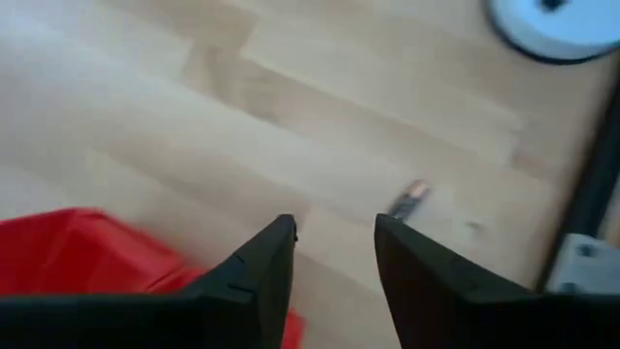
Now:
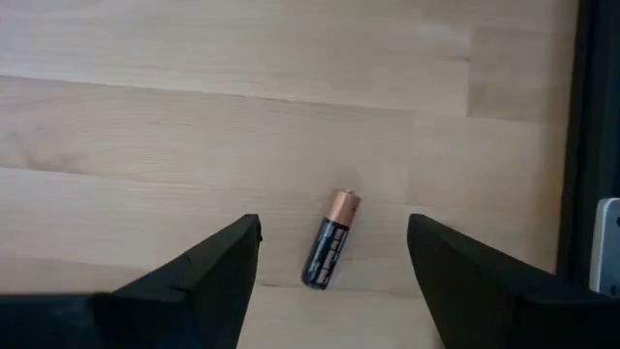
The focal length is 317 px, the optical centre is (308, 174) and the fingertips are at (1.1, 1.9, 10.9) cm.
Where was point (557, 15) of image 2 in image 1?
[581, 125]
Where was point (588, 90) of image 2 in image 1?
[586, 174]
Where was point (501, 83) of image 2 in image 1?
[533, 154]
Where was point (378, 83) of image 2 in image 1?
[455, 129]
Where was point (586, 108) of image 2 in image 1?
[582, 183]
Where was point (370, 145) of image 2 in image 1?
[442, 162]
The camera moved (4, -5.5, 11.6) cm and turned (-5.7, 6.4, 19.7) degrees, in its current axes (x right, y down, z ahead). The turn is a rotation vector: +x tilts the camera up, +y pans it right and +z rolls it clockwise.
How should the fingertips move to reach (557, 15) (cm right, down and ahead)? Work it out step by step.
Match in image 1: (581, 125)
Lens distortion: small
Corrected for the turn = (581, 125) rotated by (5.7, -6.4, -19.7) degrees = (498, 18)
Parallax in x = 498 - 557 = -59 px
Pixels from centre = 498 - 308 = 190 px
Depth = (focal length × move right - pixels from centre × move ahead) / parallax = (317 × 4 - 190 × 11.6) / (-59) = (1268 - 2204) / (-59) = -936 / (-59) = 15.9 cm
Right of the camera ≈ 12.7 cm
Down from the camera ≈ -8.1 cm
Offset = (right, down, depth) - fingertips = (12.7, -8.1, 15.9) - (1.1, 1.9, 10.9) = (11.6, -10.0, 5.0) cm
Between the fingers? no
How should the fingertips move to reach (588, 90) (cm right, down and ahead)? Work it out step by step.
Match in image 1: (586, 174)
Lens distortion: small
Corrected for the turn = (586, 174) rotated by (5.7, -6.4, -19.7) degrees = (514, 62)
Parallax in x = 514 - 588 = -74 px
Pixels from centre = 514 - 308 = 206 px
Depth = (focal length × move right - pixels from centre × move ahead) / parallax = (317 × 4 - 206 × 11.6) / (-74) = (1268 - 2389.6) / (-74) = -1121.6 / (-74) = 15.2 cm
Right of the camera ≈ 13.6 cm
Down from the camera ≈ -4.0 cm
Offset = (right, down, depth) - fingertips = (13.6, -4.0, 15.2) - (1.1, 1.9, 10.9) = (12.5, -5.9, 4.3) cm
Between the fingers? no
